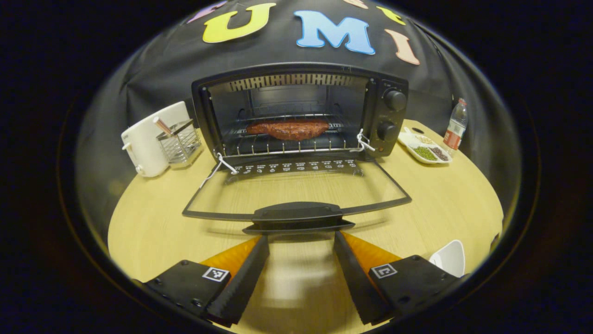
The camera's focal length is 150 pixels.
How much distance separates the camera from the black electric oven seen at x=389, y=116?
20.1cm.
How much distance separates the camera from the spot at pixel x=378, y=110?
19.7cm.
How much distance separates the camera from the spot at pixel x=304, y=277?
11.9cm.
How much distance separates the camera from the spot at pixel x=214, y=100?
19.6cm.
How much distance separates the camera from the spot at pixel x=188, y=177?
27.2cm.
How much distance separates the camera from the spot at pixel x=404, y=147?
32.1cm.
